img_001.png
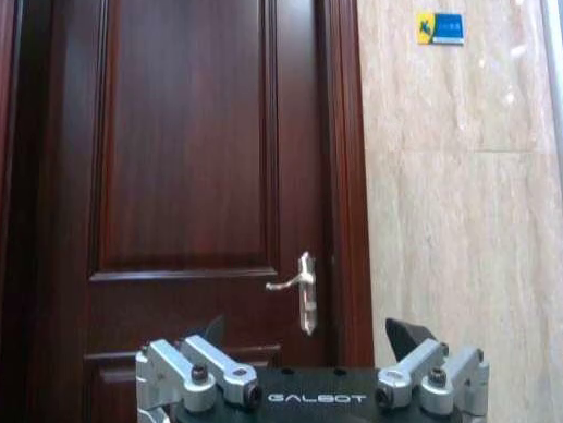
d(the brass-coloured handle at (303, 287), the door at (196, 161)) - 34.7 cm.
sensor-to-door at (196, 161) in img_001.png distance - 87.8 cm.
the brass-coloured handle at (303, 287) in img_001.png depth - 83.7 cm.
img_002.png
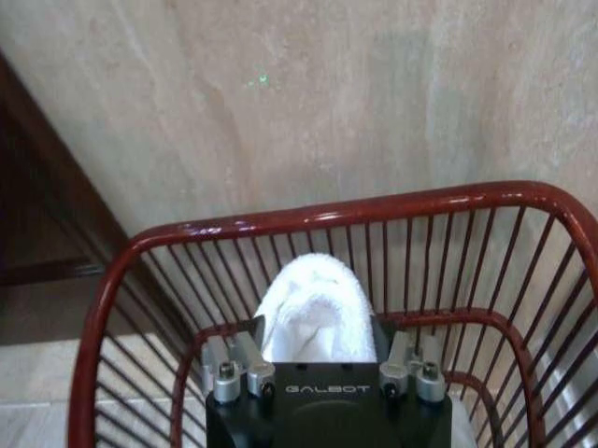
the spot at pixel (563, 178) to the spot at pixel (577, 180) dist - 1.2 cm.
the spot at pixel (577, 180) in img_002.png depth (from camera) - 24.5 cm.
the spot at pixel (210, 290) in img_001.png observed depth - 83.7 cm.
